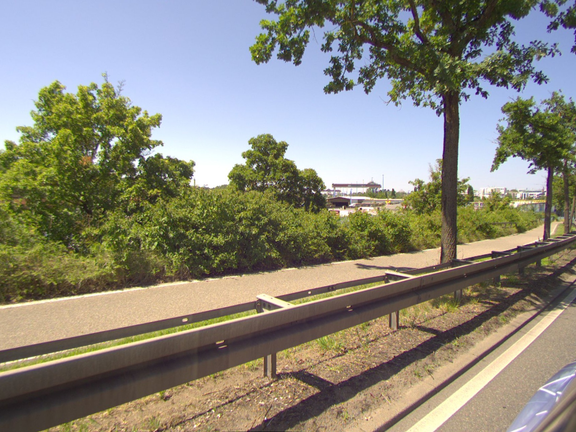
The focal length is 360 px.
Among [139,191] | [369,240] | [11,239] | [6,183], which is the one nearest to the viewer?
[11,239]

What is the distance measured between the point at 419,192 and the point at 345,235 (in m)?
16.5

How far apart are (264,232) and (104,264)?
14.2 ft

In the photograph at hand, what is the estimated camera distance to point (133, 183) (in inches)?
323

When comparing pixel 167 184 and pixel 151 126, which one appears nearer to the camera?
pixel 167 184

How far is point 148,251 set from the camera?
6228 mm

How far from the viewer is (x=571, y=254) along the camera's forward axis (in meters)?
12.5

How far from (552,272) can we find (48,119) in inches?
456

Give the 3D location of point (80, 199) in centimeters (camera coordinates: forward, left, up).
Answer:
(835, 504, 37)

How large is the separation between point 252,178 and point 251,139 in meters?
2.70

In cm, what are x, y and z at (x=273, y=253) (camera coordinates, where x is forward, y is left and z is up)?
(758, 33, -76)

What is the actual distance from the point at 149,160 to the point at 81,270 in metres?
4.09

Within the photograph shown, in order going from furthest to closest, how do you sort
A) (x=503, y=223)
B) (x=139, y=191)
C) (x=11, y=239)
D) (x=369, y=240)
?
(x=503, y=223) > (x=369, y=240) > (x=139, y=191) > (x=11, y=239)

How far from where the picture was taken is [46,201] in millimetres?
7786

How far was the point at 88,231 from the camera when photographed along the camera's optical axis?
664 cm

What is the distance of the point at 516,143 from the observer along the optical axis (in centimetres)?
1547

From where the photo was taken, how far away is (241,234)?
24.9 ft

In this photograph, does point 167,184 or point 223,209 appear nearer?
point 223,209

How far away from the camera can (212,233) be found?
7.17 metres

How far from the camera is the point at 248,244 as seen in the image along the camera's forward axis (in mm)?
7474

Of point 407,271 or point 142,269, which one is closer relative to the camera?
point 142,269

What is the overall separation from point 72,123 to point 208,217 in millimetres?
3465

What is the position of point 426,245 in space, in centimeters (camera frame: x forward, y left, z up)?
(1342, -502, -103)
